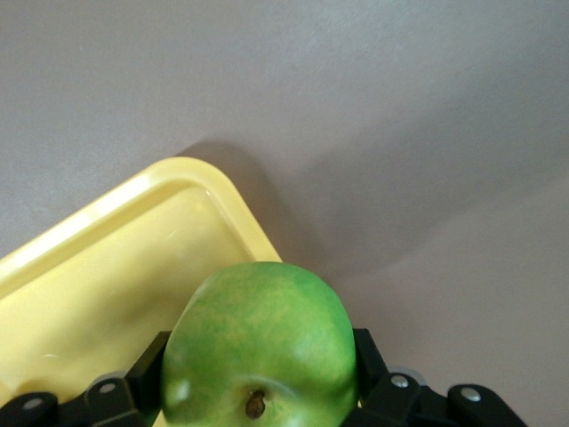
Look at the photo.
How far off is point (109, 325) from the apple near (259, 348)?
(1) 0.032 m (2) 0.110 m (3) 0.203 m (4) 0.060 m
(3) 0.203 m
i need the depth for point (289, 124)
(1) 0.107 m (2) 0.050 m (3) 0.226 m
(3) 0.226 m
what depth is the apple near (259, 348) at
(1) 0.061 m (2) 0.114 m
(2) 0.114 m
What's the distance between point (232, 166) and point (65, 249)?
(1) 0.061 m (2) 0.129 m
(2) 0.129 m
Range to point (65, 249)?
(1) 0.236 m (2) 0.127 m (3) 0.068 m
(1) 0.236 m
I'm checking: point (442, 378) further than 0.6 m from the camera?
(1) No (2) Yes
(1) No
What's the distance to point (262, 115) from the camera position?
(1) 0.224 m (2) 0.105 m (3) 0.482 m
(1) 0.224 m
